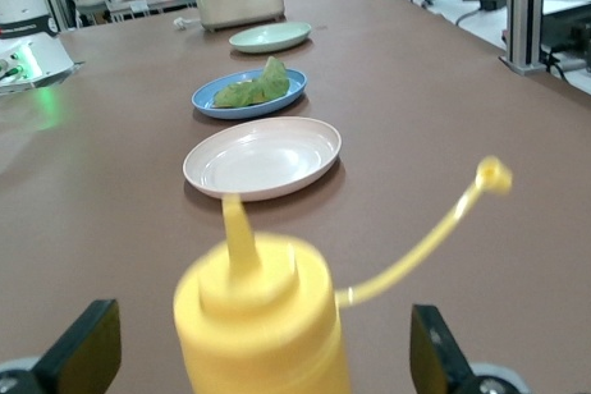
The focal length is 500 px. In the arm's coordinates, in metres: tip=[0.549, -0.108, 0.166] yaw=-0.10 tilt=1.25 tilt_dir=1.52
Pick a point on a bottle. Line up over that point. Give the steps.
Bottle: at (257, 324)
Where the gripper would land: (271, 321)
Error right in the picture ≈ -0.005 m
Error up in the picture ≈ 0.000 m
Picture right, in the arm's axes = (cos(yaw), sin(yaw)) = (cos(-0.10), sin(-0.10)) = (0.995, -0.100)
Picture up, in the arm's axes = (-sin(yaw), cos(yaw)) = (0.100, 0.995)
Move = error right × picture right + error up × picture up = -0.005 × (0.995, -0.100) + 0.000 × (0.100, 0.995) = (-0.005, 0.001) m
New position = tip + move = (0.549, -0.108) + (-0.005, 0.001) = (0.544, -0.107) m
Length of the move = √((-0.005)² + 0.001²) = 0.005 m
Lined up before moving (within 0.02 m)? 0.005 < 0.02, so yes
